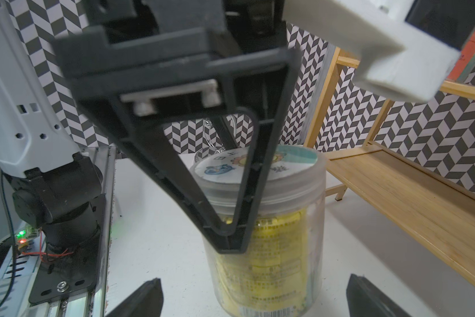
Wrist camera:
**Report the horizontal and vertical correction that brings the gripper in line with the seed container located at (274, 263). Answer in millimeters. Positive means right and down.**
[15, -7]

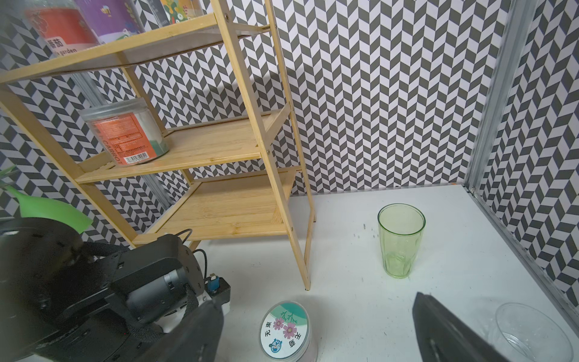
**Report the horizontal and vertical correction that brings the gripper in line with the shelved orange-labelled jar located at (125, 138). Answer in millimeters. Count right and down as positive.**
[-282, -16]

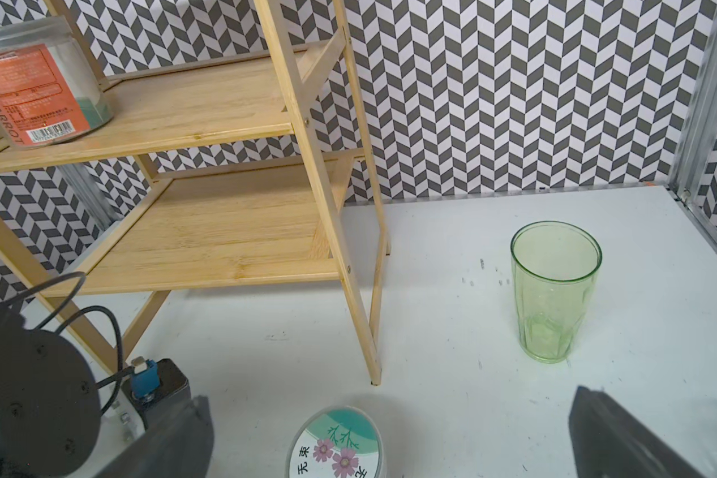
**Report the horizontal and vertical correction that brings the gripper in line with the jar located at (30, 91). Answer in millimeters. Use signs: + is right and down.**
[-276, -22]

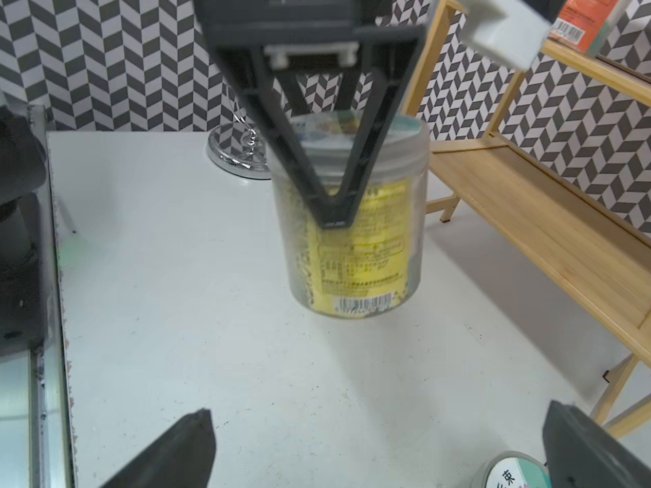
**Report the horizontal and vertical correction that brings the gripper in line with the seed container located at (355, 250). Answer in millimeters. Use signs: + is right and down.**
[-2, -6]

